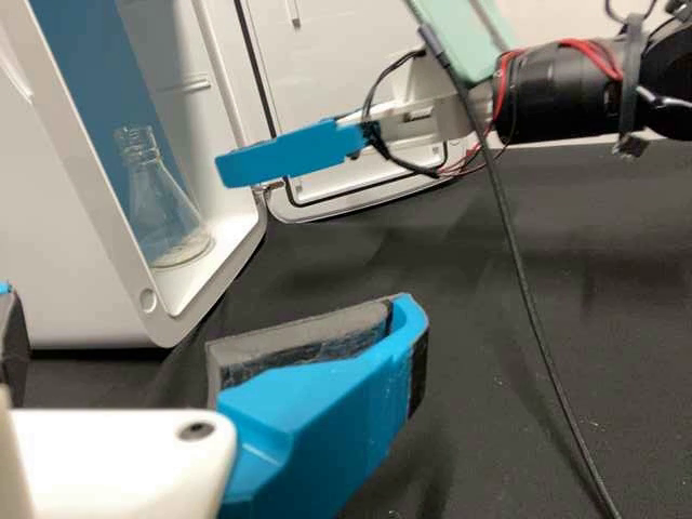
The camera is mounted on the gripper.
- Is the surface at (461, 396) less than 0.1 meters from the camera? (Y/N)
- N
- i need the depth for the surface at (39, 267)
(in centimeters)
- 37.0 centimeters
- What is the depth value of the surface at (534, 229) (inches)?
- 19.0 inches
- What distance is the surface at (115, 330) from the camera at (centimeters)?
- 39.2 centimeters
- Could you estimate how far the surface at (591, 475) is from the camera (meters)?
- 0.246 meters
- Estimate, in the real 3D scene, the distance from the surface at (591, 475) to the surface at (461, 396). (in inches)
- 3.3 inches
